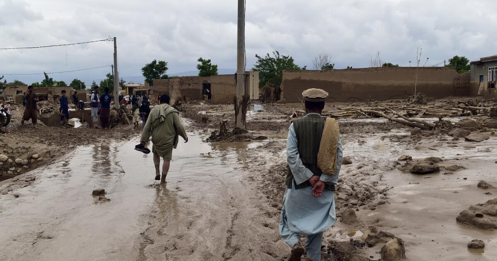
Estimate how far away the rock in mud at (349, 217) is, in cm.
447.3
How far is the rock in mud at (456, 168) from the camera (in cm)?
586.7
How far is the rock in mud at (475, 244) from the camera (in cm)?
333.4
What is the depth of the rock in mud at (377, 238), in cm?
377.7
